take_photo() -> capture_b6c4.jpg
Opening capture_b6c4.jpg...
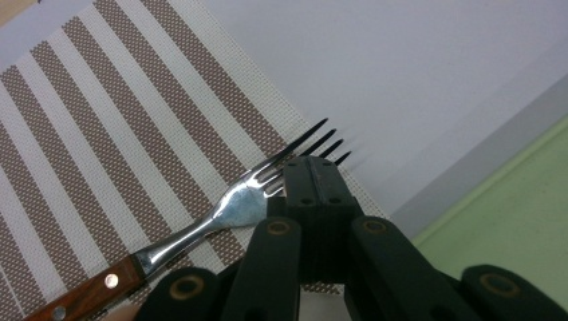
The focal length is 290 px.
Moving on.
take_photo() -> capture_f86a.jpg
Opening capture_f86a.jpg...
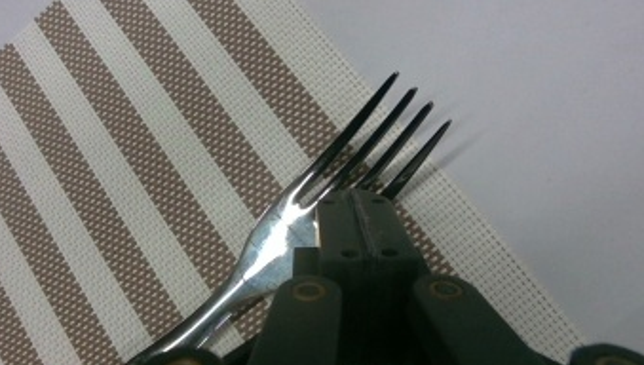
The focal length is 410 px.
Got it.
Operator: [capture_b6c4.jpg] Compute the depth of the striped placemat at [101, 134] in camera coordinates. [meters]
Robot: 0.151 m
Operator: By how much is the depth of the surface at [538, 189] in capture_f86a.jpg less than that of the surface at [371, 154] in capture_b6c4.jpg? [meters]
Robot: 0.028 m
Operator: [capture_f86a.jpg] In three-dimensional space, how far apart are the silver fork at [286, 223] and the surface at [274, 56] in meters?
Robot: 0.050 m
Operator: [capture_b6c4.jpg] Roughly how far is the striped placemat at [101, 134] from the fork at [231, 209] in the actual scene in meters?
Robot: 0.082 m
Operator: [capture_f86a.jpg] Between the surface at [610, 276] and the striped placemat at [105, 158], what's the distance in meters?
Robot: 0.145 m
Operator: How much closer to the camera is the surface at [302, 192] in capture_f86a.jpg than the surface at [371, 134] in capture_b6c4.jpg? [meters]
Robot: 0.021 m
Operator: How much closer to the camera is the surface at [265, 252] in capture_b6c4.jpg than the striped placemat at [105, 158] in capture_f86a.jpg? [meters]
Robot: 0.067 m
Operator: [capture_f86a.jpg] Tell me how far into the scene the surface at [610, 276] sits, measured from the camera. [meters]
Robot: 0.100 m
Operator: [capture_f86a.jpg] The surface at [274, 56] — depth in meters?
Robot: 0.125 m
